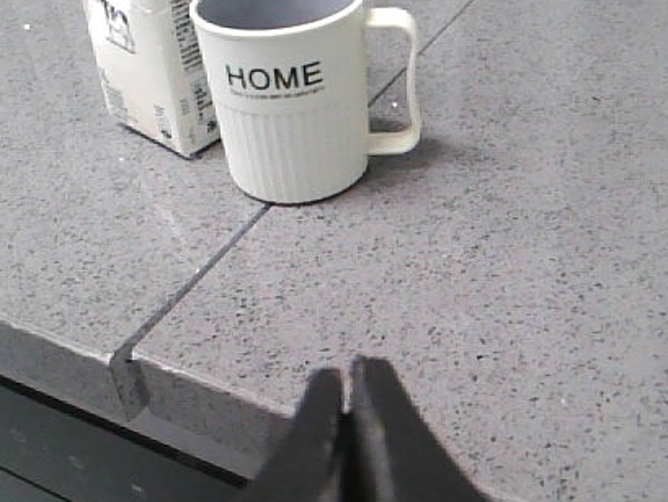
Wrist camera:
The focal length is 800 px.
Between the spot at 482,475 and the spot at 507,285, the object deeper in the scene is the spot at 507,285.
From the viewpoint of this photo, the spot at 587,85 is 18.7 inches away.
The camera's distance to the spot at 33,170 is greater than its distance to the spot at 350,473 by 14.4 inches.
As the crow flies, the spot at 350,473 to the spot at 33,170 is 16.1 inches.
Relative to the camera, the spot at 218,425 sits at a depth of 13.1 inches.
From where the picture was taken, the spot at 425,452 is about 3.5 inches away.
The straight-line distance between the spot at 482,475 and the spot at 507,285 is 3.8 inches.
